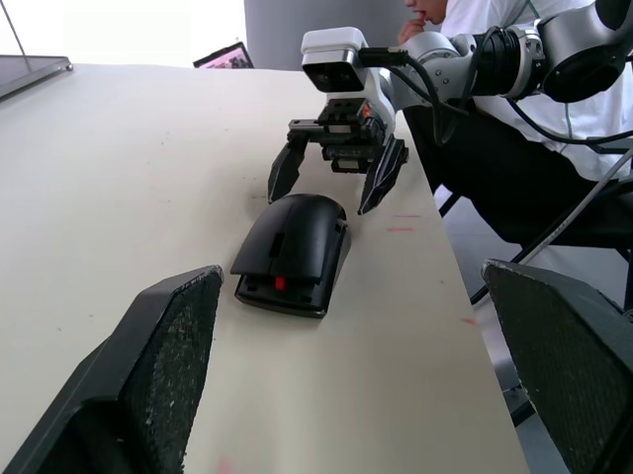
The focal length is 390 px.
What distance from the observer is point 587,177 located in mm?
839

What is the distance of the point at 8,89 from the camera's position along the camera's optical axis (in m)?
0.529

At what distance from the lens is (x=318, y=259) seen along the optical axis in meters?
0.235

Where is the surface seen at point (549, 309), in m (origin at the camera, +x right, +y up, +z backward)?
(0.046, -0.014, -0.076)

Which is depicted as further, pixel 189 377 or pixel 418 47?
pixel 418 47

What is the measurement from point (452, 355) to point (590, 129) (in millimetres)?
809

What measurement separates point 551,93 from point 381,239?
0.223 m

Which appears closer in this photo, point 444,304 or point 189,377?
point 189,377

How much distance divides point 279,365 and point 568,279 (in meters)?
0.163

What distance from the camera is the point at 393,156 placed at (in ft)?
0.980

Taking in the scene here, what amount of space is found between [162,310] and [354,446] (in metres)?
0.139

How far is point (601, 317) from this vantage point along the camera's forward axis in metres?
0.066

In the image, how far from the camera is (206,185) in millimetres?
362

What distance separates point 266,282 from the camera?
0.772 feet

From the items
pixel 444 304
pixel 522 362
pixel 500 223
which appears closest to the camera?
pixel 522 362

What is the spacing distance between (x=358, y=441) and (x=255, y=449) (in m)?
0.046

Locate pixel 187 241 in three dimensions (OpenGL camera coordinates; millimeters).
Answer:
(-100, -4, -298)

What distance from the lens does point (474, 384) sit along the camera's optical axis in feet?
0.648

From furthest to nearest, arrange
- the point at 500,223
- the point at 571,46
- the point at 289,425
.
the point at 500,223
the point at 571,46
the point at 289,425

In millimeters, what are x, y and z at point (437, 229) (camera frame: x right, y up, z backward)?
(96, 6, -311)

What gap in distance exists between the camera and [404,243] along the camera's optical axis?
0.981ft

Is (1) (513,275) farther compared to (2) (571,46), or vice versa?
(2) (571,46)

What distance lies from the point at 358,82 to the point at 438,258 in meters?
0.145
